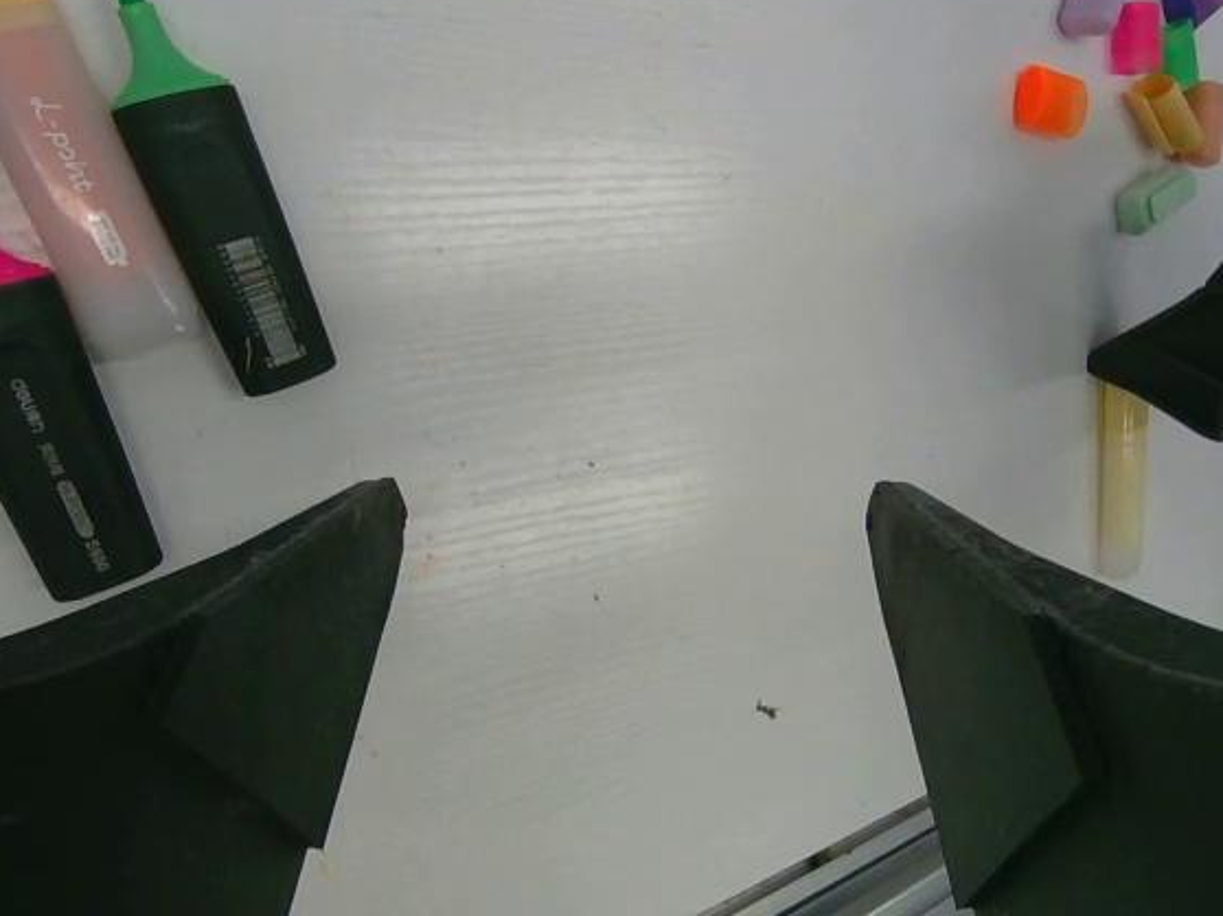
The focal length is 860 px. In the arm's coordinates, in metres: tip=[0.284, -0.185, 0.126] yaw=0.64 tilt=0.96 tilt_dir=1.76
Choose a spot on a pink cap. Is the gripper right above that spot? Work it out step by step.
Pink cap: at (1136, 40)
Spot straight below the gripper: (436, 440)
Error right in the image ≈ 0.328 m
Error up in the image ≈ 0.170 m
Image right, in the arm's axes = (cos(yaw), sin(yaw)) = (cos(0.64), sin(0.64)) = (0.802, 0.597)
Image up, in the arm's axes = (-sin(yaw), cos(yaw)) = (-0.597, 0.802)
Move = error right * image right + error up * image up = 0.328 * (0.802, 0.597) + 0.170 * (-0.597, 0.802) = (0.162, 0.332) m
Goal = tip + move = (0.284, -0.185) + (0.162, 0.332) = (0.446, 0.147) m
Length of the move = sqrt(0.162^2 + 0.332^2) = 0.369 m
Lined up (within 0.02 m)? 0.369 >= 0.02, so no
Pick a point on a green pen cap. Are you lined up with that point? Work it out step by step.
Green pen cap: at (163, 71)
Spot straight below the gripper: (436, 440)
Error right in the image ≈ -0.067 m
Error up in the image ≈ 0.091 m
Image right, in the arm's axes = (cos(yaw), sin(yaw)) = (cos(0.64), sin(0.64)) = (0.802, 0.597)
Image up, in the arm's axes = (-sin(yaw), cos(yaw)) = (-0.597, 0.802)
Move = error right * image right + error up * image up = -0.067 * (0.802, 0.597) + 0.091 * (-0.597, 0.802) = (-0.108, 0.033) m
Goal = tip + move = (0.284, -0.185) + (-0.108, 0.033) = (0.176, -0.152) m
Length of the move = sqrt((-0.108)^2 + 0.033^2) = 0.113 m
Lined up (within 0.02 m)? 0.113 >= 0.02, so no
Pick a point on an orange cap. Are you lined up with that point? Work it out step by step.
Orange cap: at (1053, 104)
Spot straight below the gripper: (436, 440)
Error right in the image ≈ 0.266 m
Error up in the image ≈ 0.131 m
Image right, in the arm's axes = (cos(yaw), sin(yaw)) = (cos(0.64), sin(0.64)) = (0.802, 0.597)
Image up, in the arm's axes = (-sin(yaw), cos(yaw)) = (-0.597, 0.802)
Move = error right * image right + error up * image up = 0.266 * (0.802, 0.597) + 0.131 * (-0.597, 0.802) = (0.135, 0.264) m
Goal = tip + move = (0.284, -0.185) + (0.135, 0.264) = (0.419, 0.079) m
Length of the move = sqrt(0.135^2 + 0.264^2) = 0.297 m
Lined up (within 0.02 m)? 0.297 >= 0.02, so no
